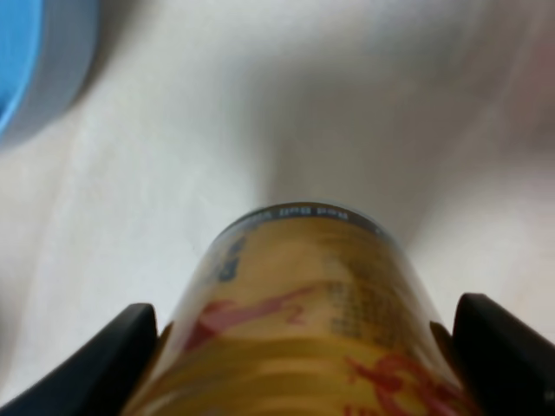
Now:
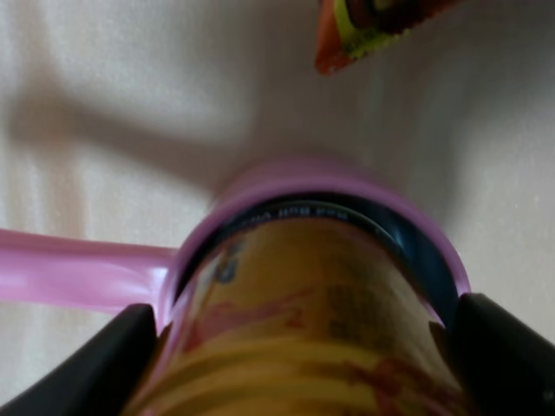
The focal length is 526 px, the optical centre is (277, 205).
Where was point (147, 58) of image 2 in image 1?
out of view
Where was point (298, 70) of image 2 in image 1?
out of view
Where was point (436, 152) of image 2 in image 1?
out of view
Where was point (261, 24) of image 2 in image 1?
out of view
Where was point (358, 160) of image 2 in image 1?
out of view
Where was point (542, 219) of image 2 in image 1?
out of view
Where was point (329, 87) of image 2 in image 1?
out of view
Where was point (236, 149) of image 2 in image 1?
out of view
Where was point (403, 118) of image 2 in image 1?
out of view
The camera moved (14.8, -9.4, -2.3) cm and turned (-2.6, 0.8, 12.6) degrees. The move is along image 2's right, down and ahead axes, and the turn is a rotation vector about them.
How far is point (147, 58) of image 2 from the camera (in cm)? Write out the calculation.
In image 1: out of view, so can't triangulate
Estimated depth ≈ 17.8 cm
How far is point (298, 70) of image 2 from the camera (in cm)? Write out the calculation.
In image 1: out of view, so can't triangulate
Estimated depth ≈ 17.9 cm
